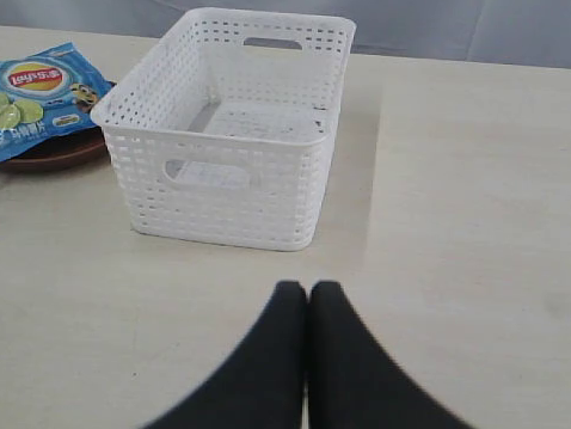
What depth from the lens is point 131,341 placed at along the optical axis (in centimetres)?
33.3

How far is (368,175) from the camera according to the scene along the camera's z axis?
462 millimetres

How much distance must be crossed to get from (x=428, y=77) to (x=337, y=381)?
572 mm

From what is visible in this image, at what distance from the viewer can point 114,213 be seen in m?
0.422

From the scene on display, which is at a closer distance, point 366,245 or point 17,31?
point 366,245

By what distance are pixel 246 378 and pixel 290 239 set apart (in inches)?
11.85

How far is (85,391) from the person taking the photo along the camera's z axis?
0.310 m

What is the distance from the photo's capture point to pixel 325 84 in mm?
529

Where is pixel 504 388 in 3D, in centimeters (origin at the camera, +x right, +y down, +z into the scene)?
(11.3, 8.9, 31.1)

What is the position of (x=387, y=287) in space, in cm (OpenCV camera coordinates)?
(6.3, 4.5, 36.5)

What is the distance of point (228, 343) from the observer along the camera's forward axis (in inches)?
13.02

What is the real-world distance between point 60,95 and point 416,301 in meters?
0.323

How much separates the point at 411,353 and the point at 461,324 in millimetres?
38

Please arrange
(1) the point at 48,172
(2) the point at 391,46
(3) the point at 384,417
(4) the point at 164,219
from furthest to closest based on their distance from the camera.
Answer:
(2) the point at 391,46, (1) the point at 48,172, (4) the point at 164,219, (3) the point at 384,417

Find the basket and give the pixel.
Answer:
(227, 128)

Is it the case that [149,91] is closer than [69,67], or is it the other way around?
[149,91]

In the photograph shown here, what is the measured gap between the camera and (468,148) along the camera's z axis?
49.8 centimetres

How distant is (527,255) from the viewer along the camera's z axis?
1.287 feet
